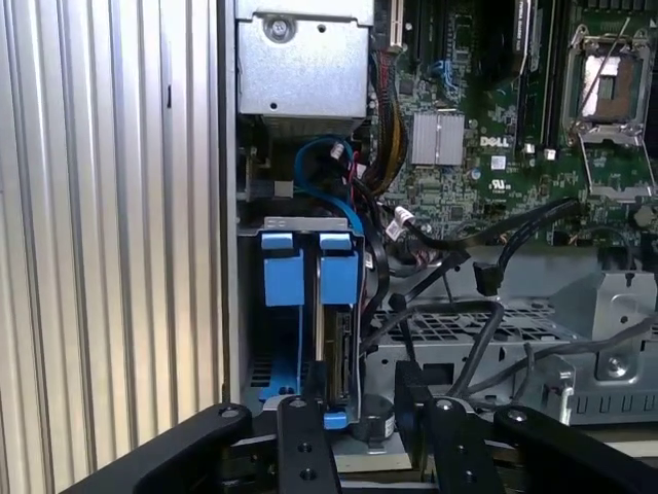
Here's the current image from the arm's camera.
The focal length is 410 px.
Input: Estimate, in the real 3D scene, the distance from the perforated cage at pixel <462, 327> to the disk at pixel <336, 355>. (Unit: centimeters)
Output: Roughly 14.2 cm.
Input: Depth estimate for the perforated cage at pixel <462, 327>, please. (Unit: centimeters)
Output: Roughly 33.1 cm.
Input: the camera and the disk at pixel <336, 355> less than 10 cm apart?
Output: Nope.
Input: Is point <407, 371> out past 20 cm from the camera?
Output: Nope.
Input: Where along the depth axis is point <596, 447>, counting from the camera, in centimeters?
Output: Roughly 9.2 cm.
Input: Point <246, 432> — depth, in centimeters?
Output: Roughly 10.4 cm.
